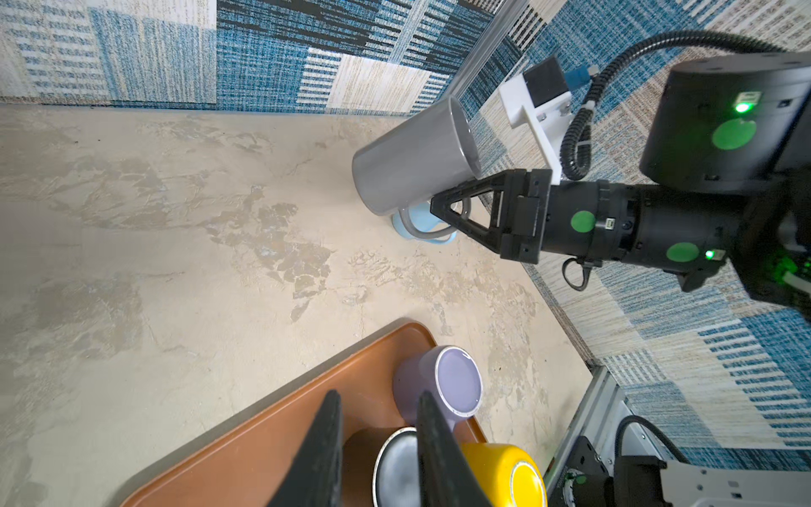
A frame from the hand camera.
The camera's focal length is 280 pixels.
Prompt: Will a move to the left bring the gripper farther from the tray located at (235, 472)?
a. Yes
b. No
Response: b

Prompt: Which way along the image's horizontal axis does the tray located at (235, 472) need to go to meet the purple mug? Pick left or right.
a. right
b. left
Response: a

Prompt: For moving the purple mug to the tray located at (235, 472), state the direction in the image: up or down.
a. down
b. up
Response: a

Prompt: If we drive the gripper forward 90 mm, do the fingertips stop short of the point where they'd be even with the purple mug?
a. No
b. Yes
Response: b

